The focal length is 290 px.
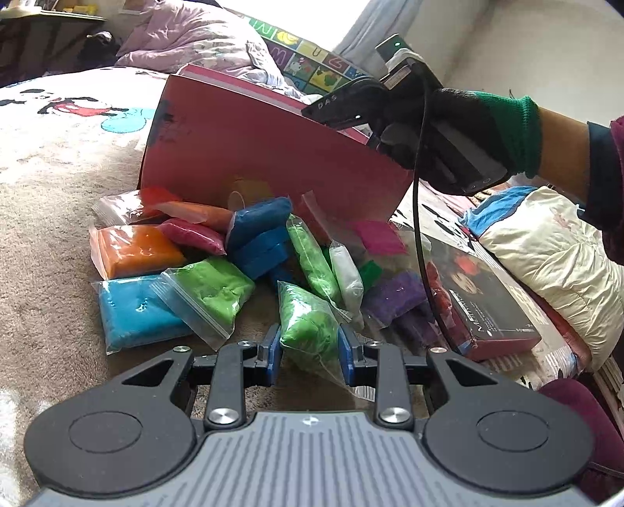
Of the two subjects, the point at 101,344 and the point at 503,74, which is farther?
the point at 503,74

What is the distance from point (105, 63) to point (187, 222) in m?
1.461

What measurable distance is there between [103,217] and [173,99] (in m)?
0.104

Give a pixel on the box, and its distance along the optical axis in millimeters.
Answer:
(250, 148), 231 millimeters

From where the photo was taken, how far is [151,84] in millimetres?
626

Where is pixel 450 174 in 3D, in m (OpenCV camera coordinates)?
(0.131, -0.079, 0.242)

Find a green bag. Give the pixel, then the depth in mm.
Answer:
(308, 324), 133 mm

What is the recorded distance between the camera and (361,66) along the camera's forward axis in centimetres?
157.6

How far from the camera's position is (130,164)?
25.0 centimetres

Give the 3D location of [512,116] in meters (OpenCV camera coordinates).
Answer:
(0.178, -0.126, 0.186)

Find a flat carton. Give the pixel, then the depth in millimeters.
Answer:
[488,308], 324 millimeters

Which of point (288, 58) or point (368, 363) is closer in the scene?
point (368, 363)

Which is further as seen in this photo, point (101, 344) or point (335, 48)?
point (335, 48)

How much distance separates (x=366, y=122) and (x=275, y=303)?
0.678 feet

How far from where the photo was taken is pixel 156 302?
0.437ft

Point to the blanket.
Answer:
(51, 218)

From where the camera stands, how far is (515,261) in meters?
0.698

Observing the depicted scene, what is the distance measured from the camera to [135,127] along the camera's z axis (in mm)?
332

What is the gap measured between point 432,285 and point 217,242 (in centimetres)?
19.7

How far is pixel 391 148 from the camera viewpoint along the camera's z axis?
27.7 cm

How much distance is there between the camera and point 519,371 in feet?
1.011
